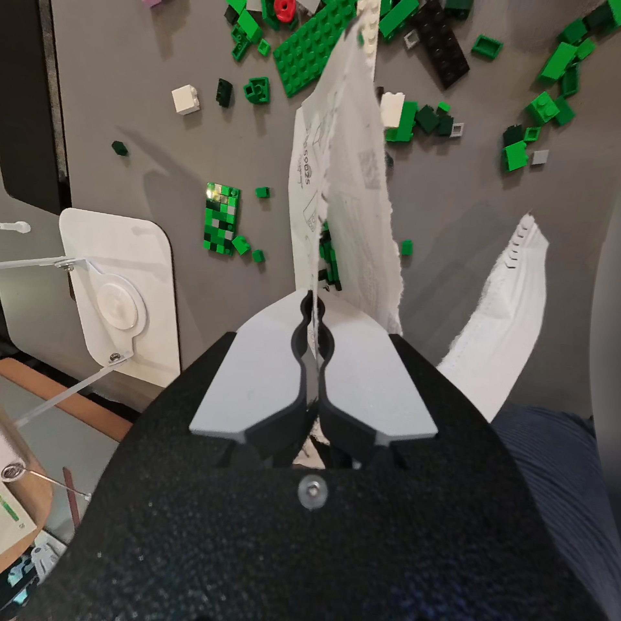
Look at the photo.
Question: need distance the point at (528, 439) to the point at (227, 228)
In centimetres, please. Reply in plain English.
Answer: approx 31.6 centimeters

Question: What's the camera's distance to the point at (564, 317)? In centimetres, please. Reply in plain English.
Answer: The point at (564, 317) sits about 20.5 centimeters away.

Question: The point at (367, 87) or the point at (480, 341): which one is nearer the camera? Reply in plain English.
Answer: The point at (367, 87) is closer to the camera.

Question: Give me the depth of the point at (227, 228). In centimetres, please. Reply in plain English.
Answer: The point at (227, 228) sits about 26.0 centimeters away.

Question: Tell me the distance between the camera and the point at (568, 405). In centimetres, please. Reply in plain English.
Answer: Roughly 22.5 centimeters from the viewpoint.

Question: Compute the depth of the point at (528, 439) in camera coordinates. In centimetres, please. Reply in plain English.
Answer: I'd say 20.2 centimeters.

Question: So how far is the point at (568, 405) from the point at (480, 341)? In centimetres, please. Reply in plain English.
Answer: That's roughly 17.8 centimeters.

Question: What's the distance from my viewpoint to the point at (419, 173)? In centimetres, please. Reply in plain English.
Answer: Roughly 20.3 centimeters.

